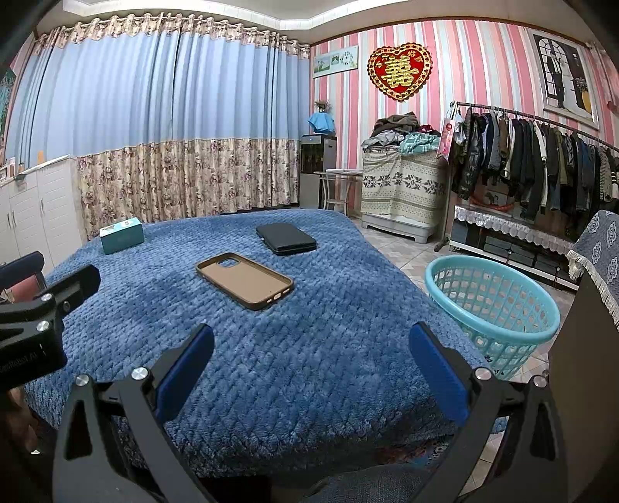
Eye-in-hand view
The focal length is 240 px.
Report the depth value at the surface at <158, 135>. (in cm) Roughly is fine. 184 cm.
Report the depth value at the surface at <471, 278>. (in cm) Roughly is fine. 39 cm.
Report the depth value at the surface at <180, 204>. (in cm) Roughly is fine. 229 cm.
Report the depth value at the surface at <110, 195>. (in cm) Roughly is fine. 169 cm.
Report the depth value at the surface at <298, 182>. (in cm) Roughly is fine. 323 cm.
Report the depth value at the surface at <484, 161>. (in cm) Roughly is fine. 136 cm.
